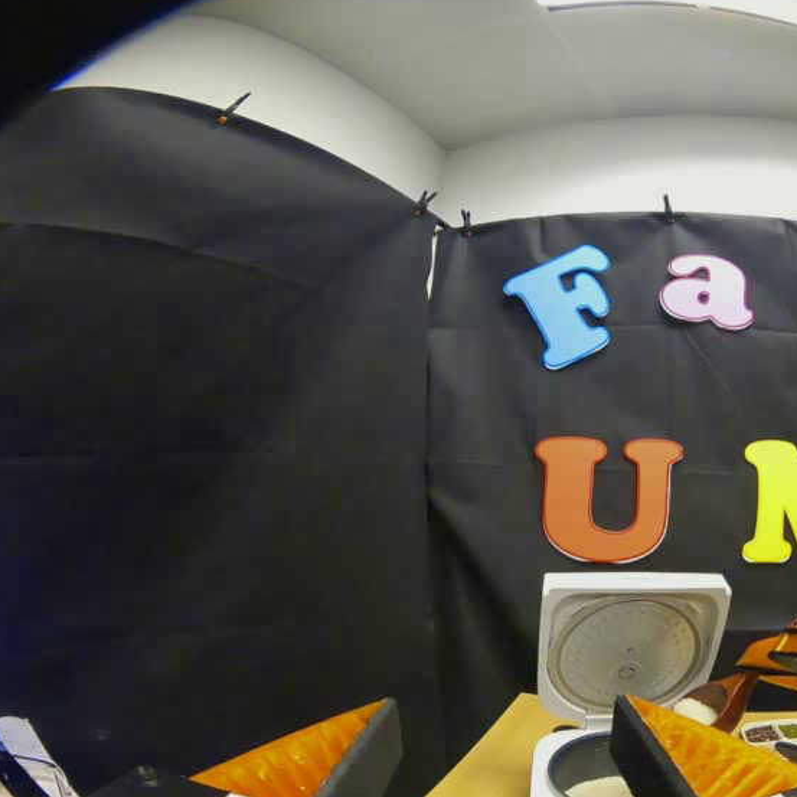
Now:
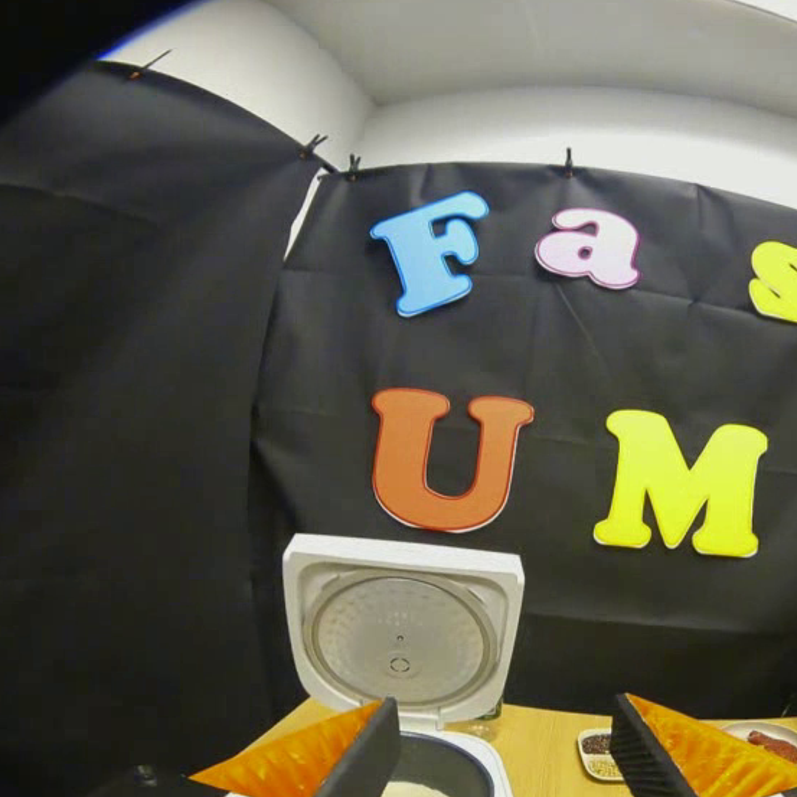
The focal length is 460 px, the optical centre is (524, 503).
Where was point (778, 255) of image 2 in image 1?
out of view
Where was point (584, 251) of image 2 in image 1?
[702, 296]
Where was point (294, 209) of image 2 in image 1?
[424, 267]
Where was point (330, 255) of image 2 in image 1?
[468, 312]
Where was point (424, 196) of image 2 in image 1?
[545, 251]
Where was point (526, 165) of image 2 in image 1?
[630, 213]
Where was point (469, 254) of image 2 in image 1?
[601, 306]
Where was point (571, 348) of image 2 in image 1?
[707, 388]
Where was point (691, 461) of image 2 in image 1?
out of view
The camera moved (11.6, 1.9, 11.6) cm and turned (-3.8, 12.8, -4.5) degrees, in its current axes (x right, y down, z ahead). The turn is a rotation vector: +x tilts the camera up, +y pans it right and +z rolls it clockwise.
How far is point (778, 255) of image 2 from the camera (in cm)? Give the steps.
Same point in image 1: out of view, so can't triangulate
Estimated depth ~ 75.9 cm
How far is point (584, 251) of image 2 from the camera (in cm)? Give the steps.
Same point in image 1: (702, 296)
Lens distortion: too large to triangulate
Estimated depth ~ 80.0 cm
